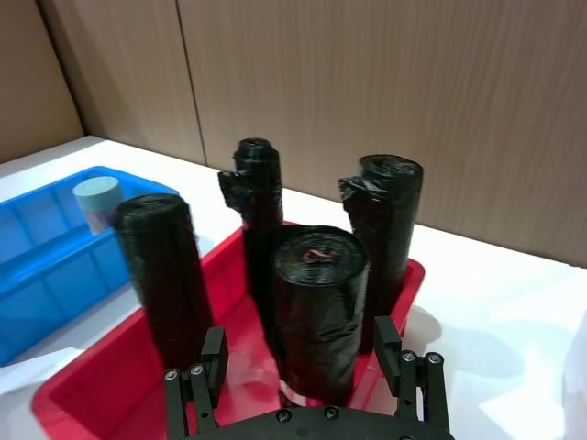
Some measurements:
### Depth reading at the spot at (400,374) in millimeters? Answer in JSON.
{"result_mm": 133}

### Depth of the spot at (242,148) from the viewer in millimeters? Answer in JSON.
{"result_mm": 302}

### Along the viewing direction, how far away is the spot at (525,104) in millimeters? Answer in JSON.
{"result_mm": 356}

